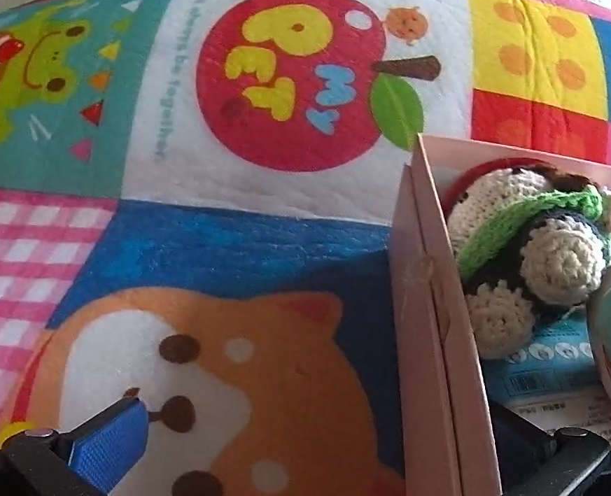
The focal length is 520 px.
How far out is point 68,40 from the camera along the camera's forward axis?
0.31 m

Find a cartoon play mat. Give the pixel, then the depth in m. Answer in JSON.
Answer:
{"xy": [175, 232], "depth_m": 0.272}

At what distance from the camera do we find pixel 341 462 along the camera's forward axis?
17.0cm

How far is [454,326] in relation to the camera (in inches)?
5.46

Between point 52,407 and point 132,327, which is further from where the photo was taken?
point 132,327

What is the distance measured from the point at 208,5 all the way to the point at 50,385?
25.6 cm

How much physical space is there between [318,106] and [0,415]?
0.23 meters

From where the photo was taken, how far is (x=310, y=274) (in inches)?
9.93

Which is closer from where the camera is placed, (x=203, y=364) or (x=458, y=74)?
(x=203, y=364)

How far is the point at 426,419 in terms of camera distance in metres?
0.15

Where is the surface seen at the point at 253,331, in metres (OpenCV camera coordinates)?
(-0.022, 0.035, 0.218)

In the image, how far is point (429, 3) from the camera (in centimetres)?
31.7

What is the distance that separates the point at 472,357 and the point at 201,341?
0.12 meters

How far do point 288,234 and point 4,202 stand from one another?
17.7cm

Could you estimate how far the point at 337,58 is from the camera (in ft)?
1.00

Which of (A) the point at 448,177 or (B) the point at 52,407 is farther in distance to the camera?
(A) the point at 448,177

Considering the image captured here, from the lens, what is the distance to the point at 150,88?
0.983 ft

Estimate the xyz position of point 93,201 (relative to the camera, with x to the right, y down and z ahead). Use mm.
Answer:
(-124, -28, 289)

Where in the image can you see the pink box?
(440,373)
